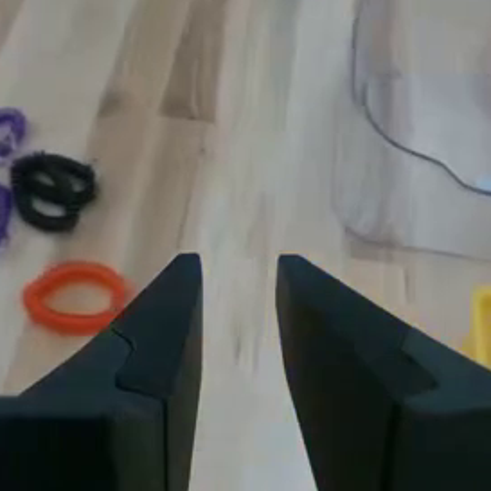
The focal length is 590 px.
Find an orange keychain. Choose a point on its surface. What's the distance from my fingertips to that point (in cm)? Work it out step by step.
Where the fingertips would meet: at (243, 272), depth ≈ 10.9 cm
Orange keychain: at (71, 272), depth ≈ 34.2 cm
Forward = object depth - fingertip depth = 34.2 - 10.9 = 23.3 cm
Right of the fingertips ≈ -7.8 cm
Down from the fingertips ≈ 4.0 cm
Straight-line distance = sqrt(forward^2 + right^2 + down^2) = sqrt(23.3^2 + (-7.8)^2 + 4.0^2) = 24.9 cm
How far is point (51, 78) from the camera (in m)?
0.429
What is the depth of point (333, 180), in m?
0.385
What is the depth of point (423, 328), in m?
0.333
